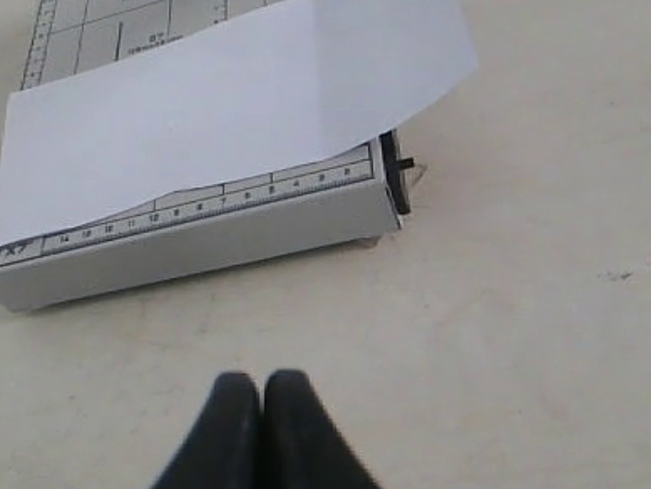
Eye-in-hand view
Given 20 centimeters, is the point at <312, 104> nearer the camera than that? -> no
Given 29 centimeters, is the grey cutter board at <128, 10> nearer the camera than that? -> no
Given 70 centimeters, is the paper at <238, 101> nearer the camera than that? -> yes
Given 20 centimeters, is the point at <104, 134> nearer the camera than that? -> no
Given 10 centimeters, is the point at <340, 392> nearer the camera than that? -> no
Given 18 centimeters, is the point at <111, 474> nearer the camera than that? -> no
